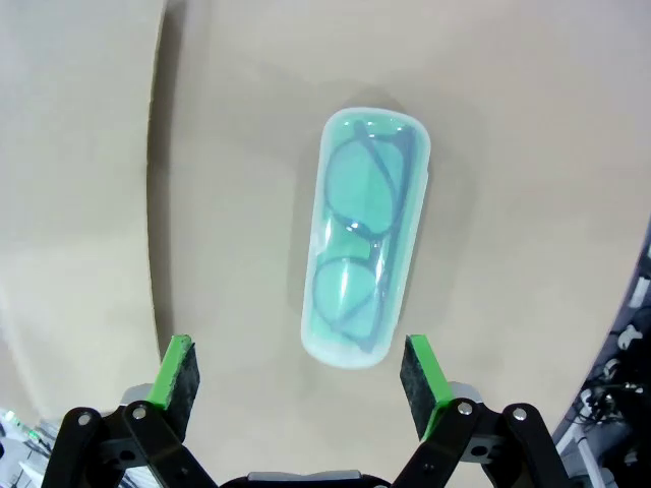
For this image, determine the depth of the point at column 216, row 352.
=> 11.3in
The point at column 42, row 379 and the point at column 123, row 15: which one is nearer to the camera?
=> the point at column 123, row 15
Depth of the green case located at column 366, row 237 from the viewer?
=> 8.2in
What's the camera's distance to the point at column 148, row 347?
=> 10.3in
